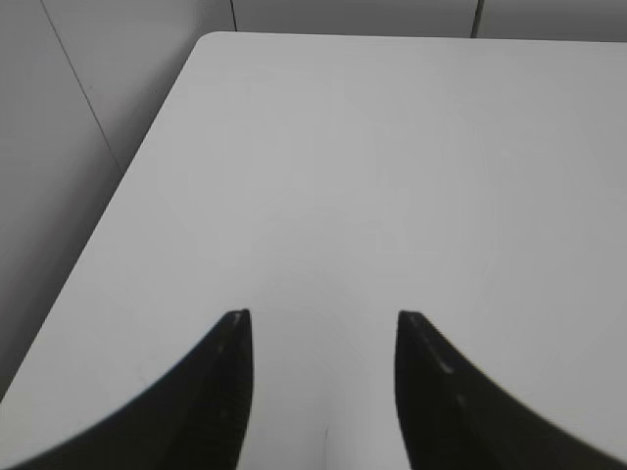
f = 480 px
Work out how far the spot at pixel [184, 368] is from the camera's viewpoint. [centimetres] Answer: Looking through the camera, the spot at pixel [184, 368] is about 9.0 cm away.
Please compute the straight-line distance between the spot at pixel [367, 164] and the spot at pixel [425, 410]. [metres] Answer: The estimated distance from the spot at pixel [425, 410] to the spot at pixel [367, 164] is 0.415 m.
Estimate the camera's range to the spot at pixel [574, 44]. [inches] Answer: Looking through the camera, the spot at pixel [574, 44] is about 24.7 in away.
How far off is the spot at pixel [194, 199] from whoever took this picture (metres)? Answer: From where the picture was taken, the spot at pixel [194, 199] is about 0.470 m away.
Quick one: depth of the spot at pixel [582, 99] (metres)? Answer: In this image, the depth of the spot at pixel [582, 99] is roughly 0.550 m.
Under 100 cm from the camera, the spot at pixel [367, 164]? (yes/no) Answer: yes
